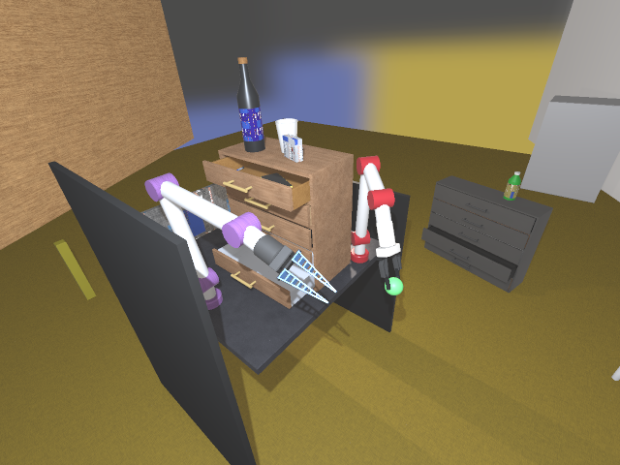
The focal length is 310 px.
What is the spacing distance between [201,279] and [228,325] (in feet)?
0.598

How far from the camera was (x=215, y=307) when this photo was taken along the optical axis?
1.111 meters

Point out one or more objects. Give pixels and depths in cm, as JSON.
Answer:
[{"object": "box", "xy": [293, 147], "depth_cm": 100.2}, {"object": "bottle", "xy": [249, 110], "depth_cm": 105.4}]

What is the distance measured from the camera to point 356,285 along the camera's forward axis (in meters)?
1.871

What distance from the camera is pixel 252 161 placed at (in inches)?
42.04

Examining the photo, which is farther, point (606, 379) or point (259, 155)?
point (606, 379)

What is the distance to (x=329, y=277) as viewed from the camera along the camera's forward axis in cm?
120.3

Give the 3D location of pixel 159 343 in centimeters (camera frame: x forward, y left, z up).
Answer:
(113.9, 55.5, -40.9)

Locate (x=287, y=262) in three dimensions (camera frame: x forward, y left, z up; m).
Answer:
(0.715, 0.053, -0.068)

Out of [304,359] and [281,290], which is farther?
[304,359]

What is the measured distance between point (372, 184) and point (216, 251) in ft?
2.255

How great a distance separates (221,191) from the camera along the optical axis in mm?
1541

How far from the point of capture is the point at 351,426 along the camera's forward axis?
142.9 centimetres

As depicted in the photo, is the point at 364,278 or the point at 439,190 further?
the point at 439,190

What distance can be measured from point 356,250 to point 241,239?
2.134ft

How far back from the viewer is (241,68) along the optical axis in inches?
39.64

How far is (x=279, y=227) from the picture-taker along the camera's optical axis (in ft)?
3.658

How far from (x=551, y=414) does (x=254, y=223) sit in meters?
1.668
